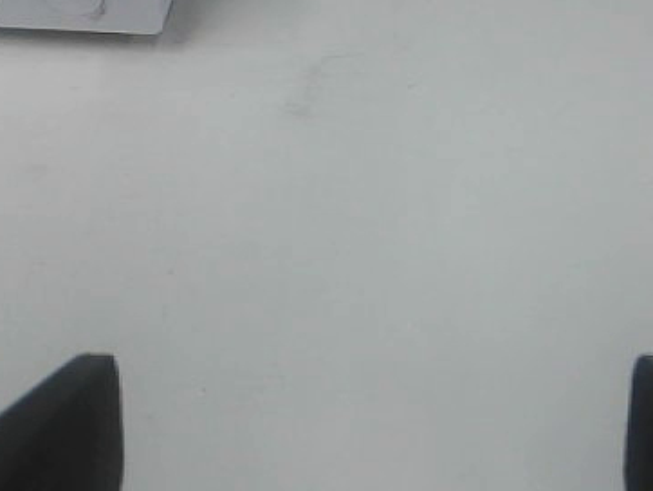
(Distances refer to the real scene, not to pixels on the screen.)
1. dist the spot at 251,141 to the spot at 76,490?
roughly 39.2cm
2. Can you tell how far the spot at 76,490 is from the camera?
roughly 10.1cm
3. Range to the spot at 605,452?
roughly 37.3cm
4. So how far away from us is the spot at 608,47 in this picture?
roughly 53.7cm
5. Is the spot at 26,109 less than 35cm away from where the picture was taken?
no
